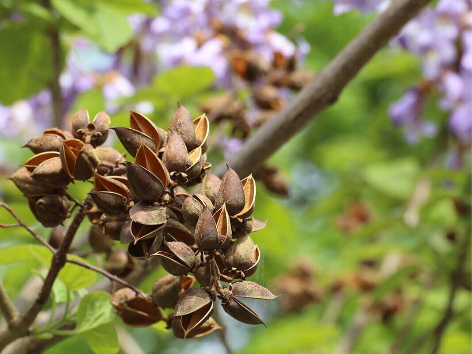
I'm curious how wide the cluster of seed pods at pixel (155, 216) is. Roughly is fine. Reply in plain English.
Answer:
Around 11 cm across.
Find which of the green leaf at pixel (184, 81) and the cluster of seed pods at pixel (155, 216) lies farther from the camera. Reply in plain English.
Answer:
The green leaf is further away.
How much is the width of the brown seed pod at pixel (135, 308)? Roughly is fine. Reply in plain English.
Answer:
Something like 2 cm.
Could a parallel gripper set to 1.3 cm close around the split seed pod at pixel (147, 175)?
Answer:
No.
